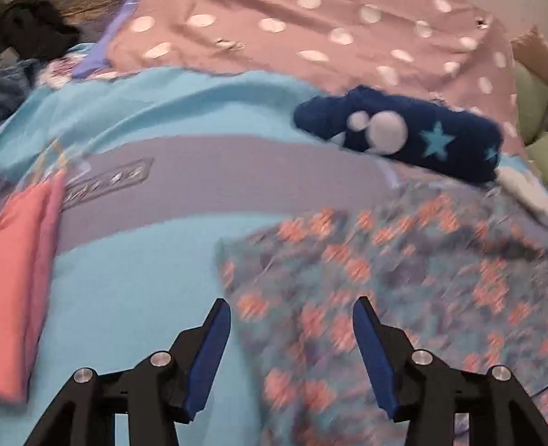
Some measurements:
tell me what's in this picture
a two-fingered gripper is over a floral cloth on a light blue and grey surface, with a dark starry bundle and other fabrics around it.

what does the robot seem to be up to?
it looks like it's handling or tidying up cloth items.

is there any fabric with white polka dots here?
yes, there is

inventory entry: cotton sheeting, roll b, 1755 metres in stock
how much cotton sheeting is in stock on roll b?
there are 1755 metres in stock.

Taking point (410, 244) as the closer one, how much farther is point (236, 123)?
19.2 centimetres

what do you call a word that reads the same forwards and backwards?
it's called a palindrome.

